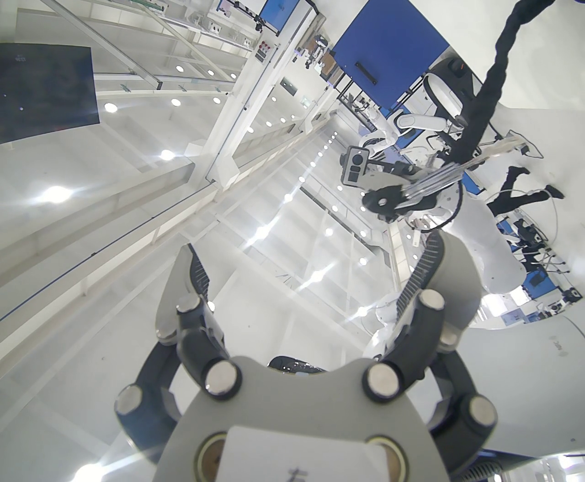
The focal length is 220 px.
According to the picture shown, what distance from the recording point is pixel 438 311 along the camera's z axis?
0.071 metres

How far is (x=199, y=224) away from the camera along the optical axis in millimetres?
5217

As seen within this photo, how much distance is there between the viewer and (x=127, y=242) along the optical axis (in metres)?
3.899

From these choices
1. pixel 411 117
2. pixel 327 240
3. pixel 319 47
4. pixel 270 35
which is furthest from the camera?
pixel 327 240

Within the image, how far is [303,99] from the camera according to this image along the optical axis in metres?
6.802

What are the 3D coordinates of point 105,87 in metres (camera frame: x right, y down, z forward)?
(-3.798, -2.762, 4.004)

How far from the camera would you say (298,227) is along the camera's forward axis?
6228mm

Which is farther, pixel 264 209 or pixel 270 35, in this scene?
pixel 264 209

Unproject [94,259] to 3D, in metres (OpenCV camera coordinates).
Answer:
(-3.459, 0.541, 3.506)

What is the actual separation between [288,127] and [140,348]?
7013mm

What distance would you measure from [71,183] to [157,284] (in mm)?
2317

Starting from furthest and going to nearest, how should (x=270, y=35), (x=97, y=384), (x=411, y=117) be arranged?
(x=270, y=35) > (x=97, y=384) > (x=411, y=117)

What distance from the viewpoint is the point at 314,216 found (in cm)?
666.7

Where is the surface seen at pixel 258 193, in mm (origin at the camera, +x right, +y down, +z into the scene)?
(-1080, -1007, 6355)

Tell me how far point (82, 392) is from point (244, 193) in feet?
16.726

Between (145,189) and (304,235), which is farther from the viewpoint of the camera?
(304,235)

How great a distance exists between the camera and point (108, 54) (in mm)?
4016

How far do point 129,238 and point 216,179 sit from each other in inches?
100.26

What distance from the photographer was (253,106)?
484.6 cm

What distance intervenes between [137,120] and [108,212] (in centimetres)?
213.8

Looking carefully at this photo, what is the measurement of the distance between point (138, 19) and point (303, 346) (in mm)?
8067

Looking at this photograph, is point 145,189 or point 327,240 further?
point 327,240

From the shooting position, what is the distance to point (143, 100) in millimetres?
4656
